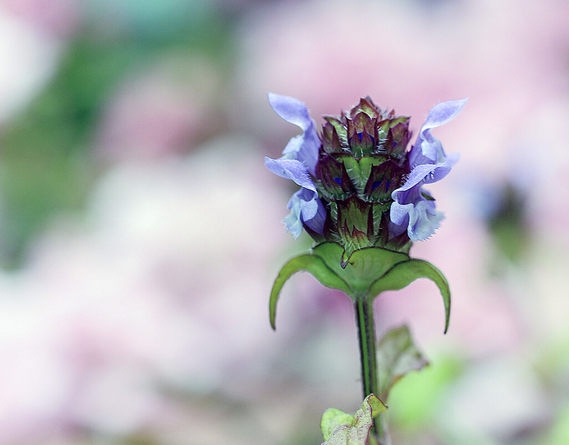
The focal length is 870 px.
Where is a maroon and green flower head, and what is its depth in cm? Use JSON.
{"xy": [362, 175], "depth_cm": 12.3}
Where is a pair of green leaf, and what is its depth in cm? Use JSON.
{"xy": [361, 273], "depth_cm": 12.3}
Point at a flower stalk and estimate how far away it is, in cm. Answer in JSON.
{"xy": [367, 349], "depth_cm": 12.4}
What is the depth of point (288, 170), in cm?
12.1
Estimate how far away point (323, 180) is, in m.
0.126
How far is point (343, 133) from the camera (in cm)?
12.8
